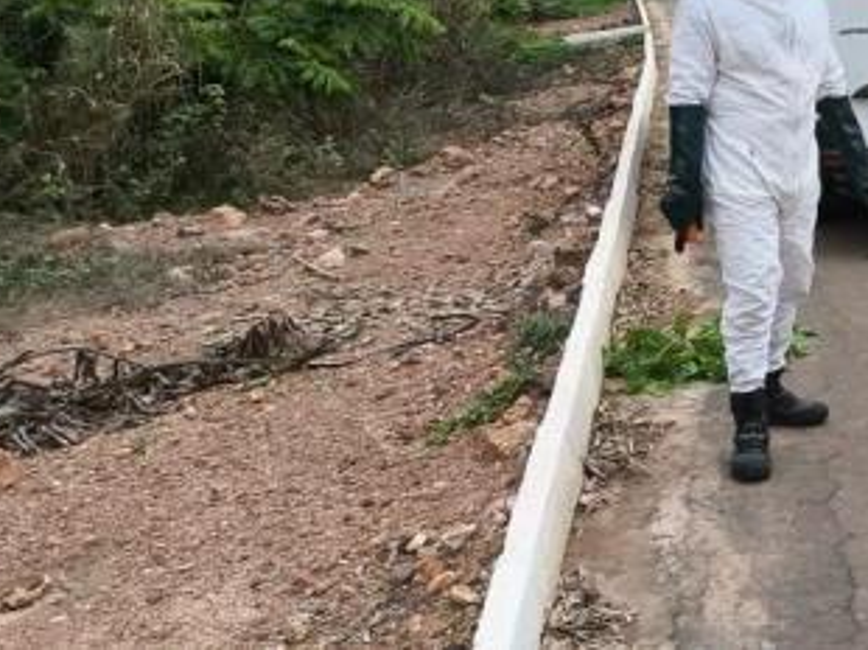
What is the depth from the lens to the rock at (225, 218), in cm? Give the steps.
Opposite edges: (208, 213), (246, 213)
Actual span across the view ≈ 24.1 cm
Apparent span = 246 - 208 = 38 px
Focal length ≈ 1650 px
Distance = focal length × actual span / apparent span = 1650 × 24.1 / 38 = 1046.4 cm
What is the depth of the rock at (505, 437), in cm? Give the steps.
Opposite edges: (481, 436), (535, 430)
Actual span across the view ≈ 18.6 cm
Apparent span = √((535 - 481)² + (436 - 430)²) = 54 px
Distance = focal length × actual span / apparent span = 1650 × 18.6 / 54 = 568.3 cm
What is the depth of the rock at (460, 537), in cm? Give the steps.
Opposite edges: (440, 549), (475, 522)
Actual span across the view ≈ 13.0 cm
Apparent span = √((475 - 440)² + (549 - 522)²) = 44 px
Distance = focal length × actual span / apparent span = 1650 × 13.0 / 44 = 487.5 cm
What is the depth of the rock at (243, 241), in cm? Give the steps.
Opposite edges: (224, 246), (267, 238)
Actual span across the view ≈ 26.0 cm
Apparent span = √((267 - 224)² + (246 - 238)²) = 44 px
Distance = focal length × actual span / apparent span = 1650 × 26.0 / 44 = 975.0 cm
